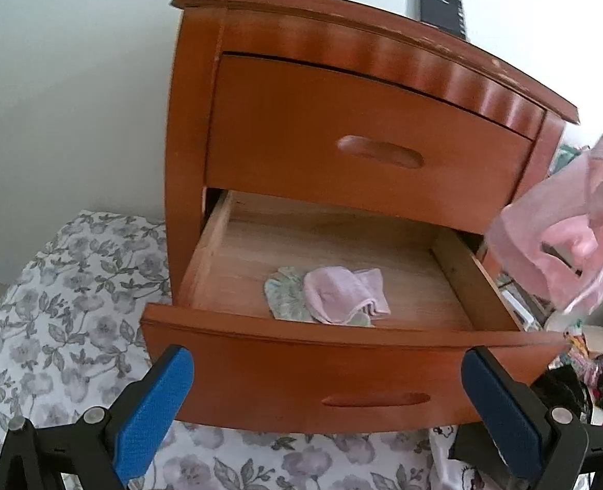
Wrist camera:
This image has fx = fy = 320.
The camera sees the folded pale pink garment @ x=345, y=292 at a depth of 336 millimeters.
The z-distance from the camera to the floral sheet @ x=59, y=326 is 424 millimeters.
In the real scene, the folded pale pink garment @ x=345, y=292 and the floral sheet @ x=59, y=326 are separated by 495 millimeters, point to point.
The wooden nightstand @ x=327, y=119 has a depth from the camera of 303 millimeters.
